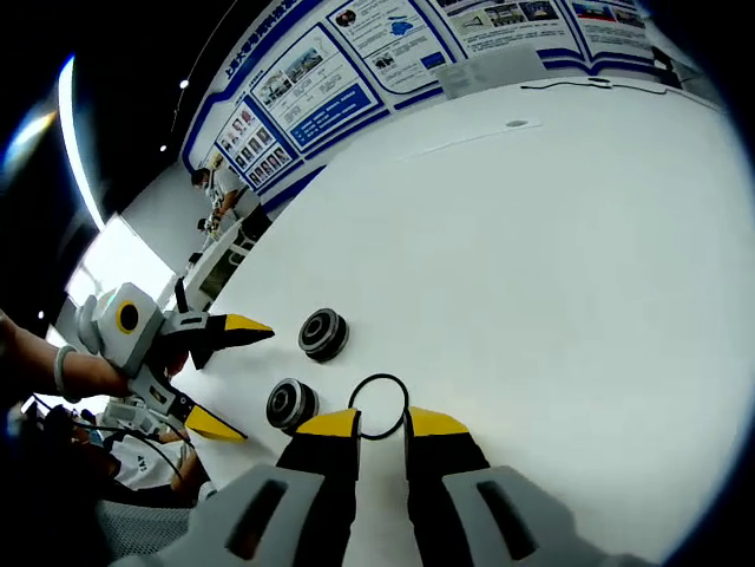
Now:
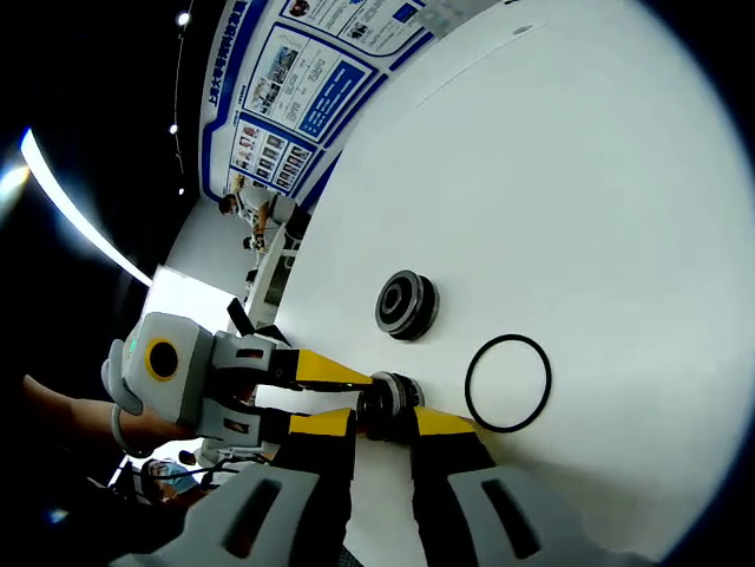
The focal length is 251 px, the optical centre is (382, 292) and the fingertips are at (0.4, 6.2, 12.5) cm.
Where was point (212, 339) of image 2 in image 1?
[163, 317]
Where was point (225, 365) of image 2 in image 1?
[172, 331]
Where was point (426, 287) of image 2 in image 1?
[340, 326]
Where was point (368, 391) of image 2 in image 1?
[278, 392]
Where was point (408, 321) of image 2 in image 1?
[321, 347]
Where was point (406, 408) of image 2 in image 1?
[303, 414]
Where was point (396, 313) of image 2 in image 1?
[314, 338]
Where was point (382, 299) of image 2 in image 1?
[307, 325]
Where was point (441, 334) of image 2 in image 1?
[343, 362]
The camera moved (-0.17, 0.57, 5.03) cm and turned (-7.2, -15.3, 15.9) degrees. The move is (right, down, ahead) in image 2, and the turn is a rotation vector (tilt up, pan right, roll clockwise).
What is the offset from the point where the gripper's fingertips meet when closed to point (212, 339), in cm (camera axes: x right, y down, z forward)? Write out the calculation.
In image 1: (163, 317)
Lens distortion: too large to triangulate
Depth ≈ 15.9 cm
Right of the camera ≈ -13.1 cm
Down from the camera ≈ 3.7 cm
Offset = (right, down, depth) - fingertips = (-13.1, 3.7, 15.9) - (0.4, 6.2, 12.5) = (-13.5, -2.5, 3.4) cm
Would closing now pinch that exact spot? no
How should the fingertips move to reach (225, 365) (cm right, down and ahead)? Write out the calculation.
In image 1: (172, 331)
Lens distortion: too large to triangulate
Depth ≈ 14.9 cm
Right of the camera ≈ -11.2 cm
Down from the camera ≈ 5.3 cm
Offset = (right, down, depth) - fingertips = (-11.2, 5.3, 14.9) - (0.4, 6.2, 12.5) = (-11.6, -0.9, 2.4) cm
Would closing now pinch that exact spot? no
